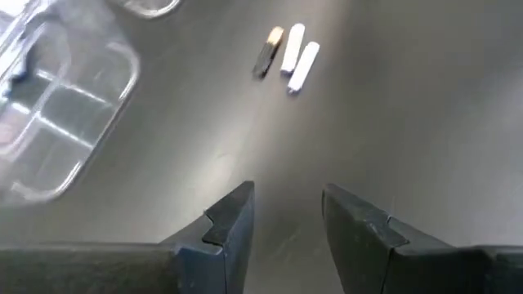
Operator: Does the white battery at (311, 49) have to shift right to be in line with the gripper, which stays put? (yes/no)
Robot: no
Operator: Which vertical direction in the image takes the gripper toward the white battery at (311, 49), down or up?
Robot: up
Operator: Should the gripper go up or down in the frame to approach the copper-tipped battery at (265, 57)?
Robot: up
